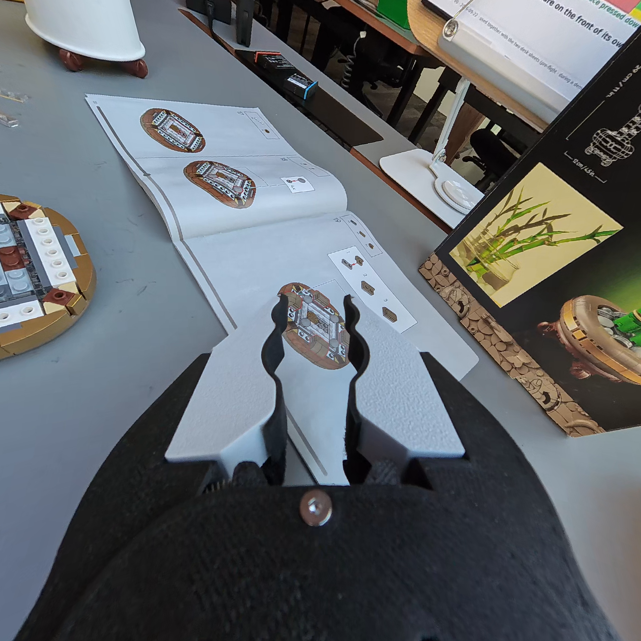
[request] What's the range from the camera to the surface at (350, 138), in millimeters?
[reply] Measured from the camera, the surface at (350, 138) is 389 mm away.
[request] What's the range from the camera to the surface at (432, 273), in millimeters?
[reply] Measured from the camera, the surface at (432, 273) is 261 mm away.
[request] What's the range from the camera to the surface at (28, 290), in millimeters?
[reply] Measured from the camera, the surface at (28, 290) is 128 mm away.
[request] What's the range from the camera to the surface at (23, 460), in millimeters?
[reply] Measured from the camera, the surface at (23, 460) is 111 mm away.
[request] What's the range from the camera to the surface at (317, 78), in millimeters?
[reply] Measured from the camera, the surface at (317, 78) is 479 mm away.
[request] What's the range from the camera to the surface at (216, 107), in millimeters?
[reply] Measured from the camera, the surface at (216, 107) is 309 mm away.
